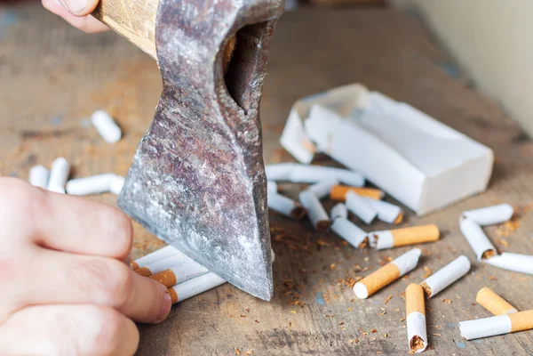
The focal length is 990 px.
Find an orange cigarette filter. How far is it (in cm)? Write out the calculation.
Pixel: (360, 191)
Edge pixels: (330, 192), (384, 194)
Size in the image = sqrt((384 - 330)^2 + (194 - 192)^2) = 54 px
True size: about 3.0 cm
Depth = focal length * true size / size in the image = 990 * 3.0 / 54 = 55.0 cm
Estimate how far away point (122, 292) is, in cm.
41.0
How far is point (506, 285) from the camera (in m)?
0.48
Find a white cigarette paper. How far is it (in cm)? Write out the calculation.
Pixel: (490, 214)
Edge pixels: (463, 215), (513, 212)
Size in the image = sqrt((513 - 463)^2 + (215 - 212)^2) = 50 px
True size: about 2.7 cm
Depth = focal length * true size / size in the image = 990 * 2.7 / 50 = 53.5 cm
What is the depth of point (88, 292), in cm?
40.2
